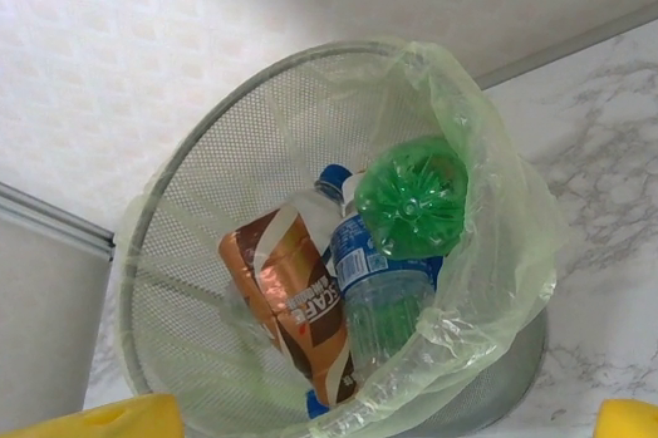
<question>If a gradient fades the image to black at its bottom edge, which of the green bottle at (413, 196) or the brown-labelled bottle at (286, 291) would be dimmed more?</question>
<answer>the brown-labelled bottle</answer>
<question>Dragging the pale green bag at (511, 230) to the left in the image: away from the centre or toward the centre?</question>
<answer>toward the centre</answer>
